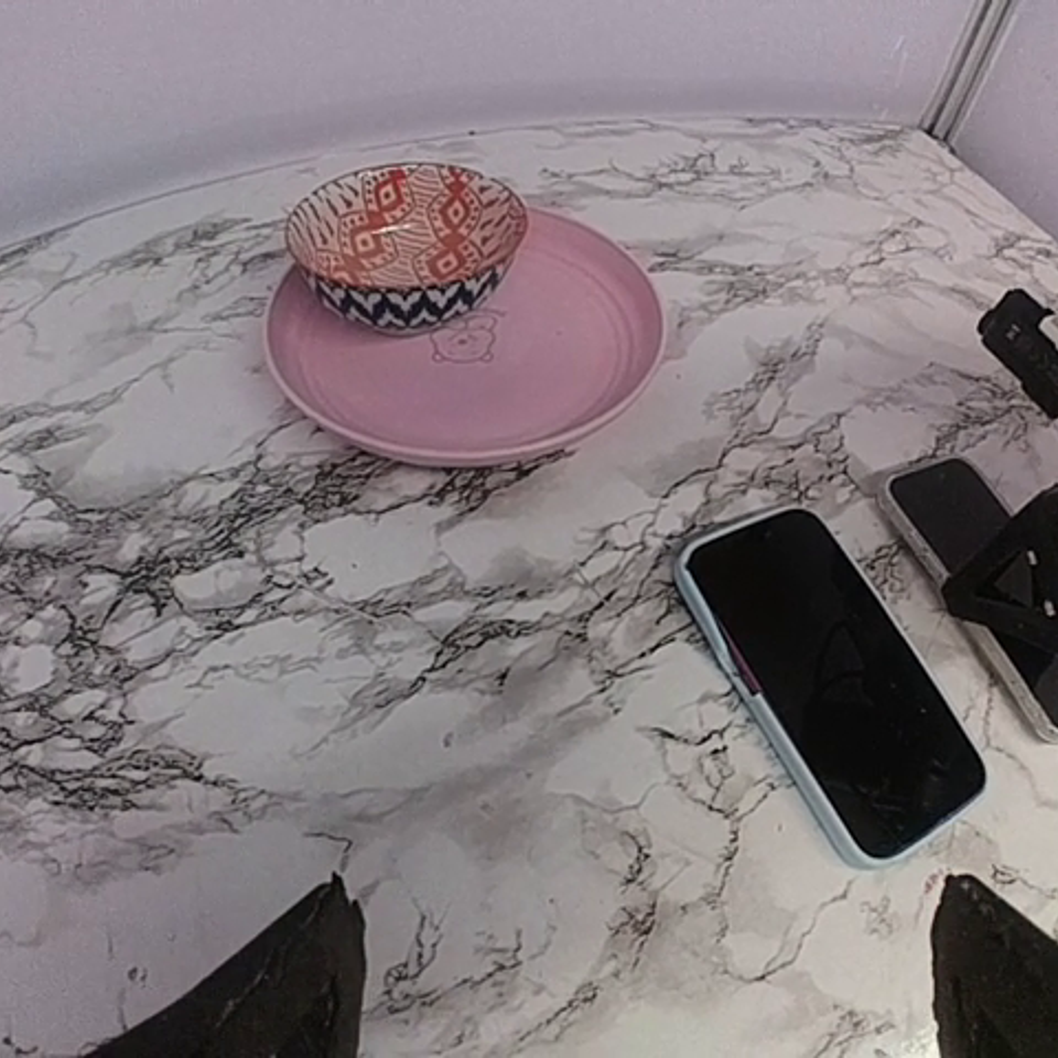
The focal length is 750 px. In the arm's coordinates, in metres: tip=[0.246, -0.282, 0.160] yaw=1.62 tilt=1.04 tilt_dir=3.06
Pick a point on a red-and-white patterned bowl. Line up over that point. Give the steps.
Red-and-white patterned bowl: pixel (402, 247)
Spot straight below the gripper: (552, 963)
Gap right in the image ≈ -0.103 m
Gap up in the image ≈ 0.333 m
Image right, in the arm's axes = (cos(yaw), sin(yaw)) = (cos(1.62), sin(1.62)) = (-0.049, 0.999)
Image up, in the arm's axes = (-sin(yaw), cos(yaw)) = (-0.999, -0.049)
Move = gap right × image right + gap up × image up = -0.103 × (-0.049, 0.999) + 0.333 × (-0.999, -0.049) = (-0.328, -0.119) m
Target = tip + move = (0.246, -0.282) + (-0.328, -0.119) = (-0.082, -0.401) m
Length of the move = √((-0.328)² + (-0.119)²) = 0.349 m
Already lined up (within 0.02 m)? 0.349 ≥ 0.02, so no
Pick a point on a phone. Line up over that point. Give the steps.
Phone: pixel (858, 721)
Spot straight below the gripper: (552, 963)
Gap right in the image ≈ 0.113 m
Gap up in the image ≈ 0.088 m
Image right, in the arm's axes = (cos(yaw), sin(yaw)) = (cos(1.62), sin(1.62)) = (-0.049, 0.999)
Image up, in the arm's axes = (-sin(yaw), cos(yaw)) = (-0.999, -0.049)
Move = gap right × image right + gap up × image up = 0.113 × (-0.049, 0.999) + 0.088 × (-0.999, -0.049) = (-0.093, 0.109) m
Target = tip + move = (0.246, -0.282) + (-0.093, 0.109) = (0.153, -0.173) m
Length of the move = √((-0.093)² + 0.109²) = 0.143 m
Already lined up (within 0.02 m)? 0.143 ≥ 0.02, so no
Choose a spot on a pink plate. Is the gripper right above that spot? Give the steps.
Pink plate: pixel (530, 373)
Spot straight below the gripper: (552, 963)
Gap right in the image ≈ -0.023 m
Gap up in the image ≈ 0.259 m
Image right, in the arm's axes = (cos(yaw), sin(yaw)) = (cos(1.62), sin(1.62)) = (-0.049, 0.999)
Image up, in the arm's axes = (-sin(yaw), cos(yaw)) = (-0.999, -0.049)
Move = gap right × image right + gap up × image up = -0.023 × (-0.049, 0.999) + 0.259 × (-0.999, -0.049) = (-0.258, -0.036) m
Target = tip + move = (0.246, -0.282) + (-0.258, -0.036) = (-0.012, -0.318) m
Length of the move = √((-0.258)² + (-0.036)²) = 0.260 m
Lined up (within 0.02 m)? 0.260 ≥ 0.02, so no
